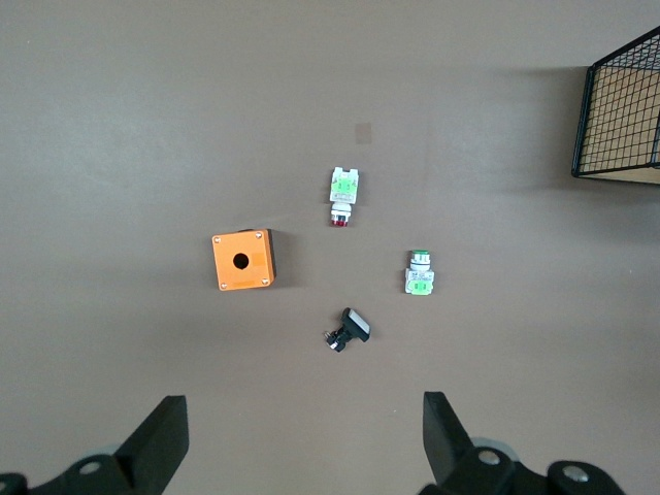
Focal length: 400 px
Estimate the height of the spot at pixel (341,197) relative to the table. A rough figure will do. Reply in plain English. Measured up from the table, the spot at pixel (341,197) is at 27 mm.
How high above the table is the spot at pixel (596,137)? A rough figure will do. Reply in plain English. The spot at pixel (596,137) is 19 mm above the table.
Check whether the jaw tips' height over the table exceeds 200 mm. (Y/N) Y
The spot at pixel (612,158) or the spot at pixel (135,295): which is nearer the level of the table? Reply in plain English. The one that's lower is the spot at pixel (135,295).
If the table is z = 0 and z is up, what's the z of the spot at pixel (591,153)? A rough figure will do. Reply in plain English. Relative to the table, the height of the spot at pixel (591,153) is 17 mm.
